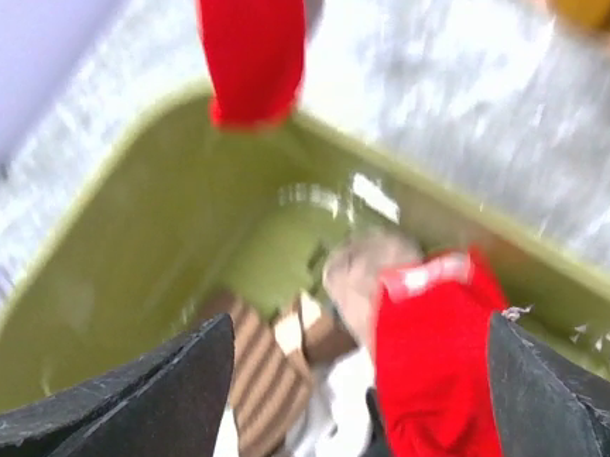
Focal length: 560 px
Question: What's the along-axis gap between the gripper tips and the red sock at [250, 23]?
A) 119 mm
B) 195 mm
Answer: B

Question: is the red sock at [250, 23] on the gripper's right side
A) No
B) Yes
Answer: A

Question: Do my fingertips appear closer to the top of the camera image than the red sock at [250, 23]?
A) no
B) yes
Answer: A

